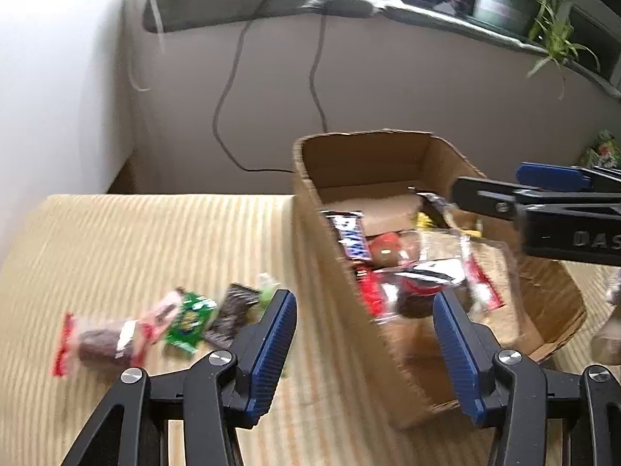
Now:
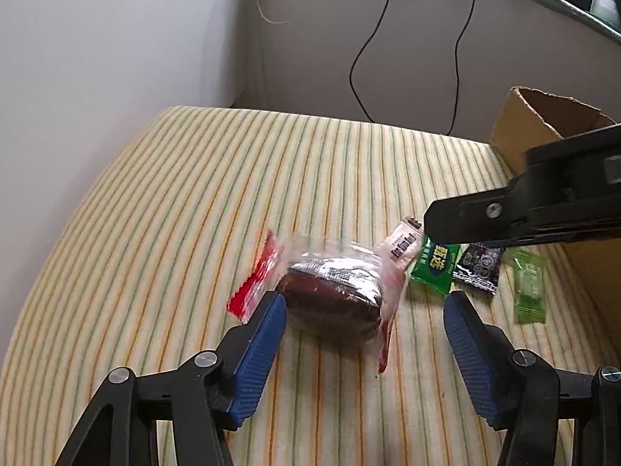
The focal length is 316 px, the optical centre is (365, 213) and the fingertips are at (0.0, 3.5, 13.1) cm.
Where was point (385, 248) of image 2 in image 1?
[151, 315]
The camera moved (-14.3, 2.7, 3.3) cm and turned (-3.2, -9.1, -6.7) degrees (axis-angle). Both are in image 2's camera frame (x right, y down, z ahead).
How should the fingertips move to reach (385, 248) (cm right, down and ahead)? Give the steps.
In image 1: (151, 315)
Lens distortion: too large to triangulate
Estimated depth ~ 17.8 cm
Right of the camera = (x - centre x) * depth / focal length = (385 - 365) * 17.8 / 316 = 1.1 cm
Down from the camera = (y - centre y) * depth / focal length = (248 - 213) * 17.8 / 316 = 2.0 cm
From the fingertips = (right, down, depth) - fingertips = (1.1, 2.0, 17.8) - (0.0, 3.5, 13.1) = (1.1, -1.5, 4.7) cm
Would closing now pinch that exact spot? no
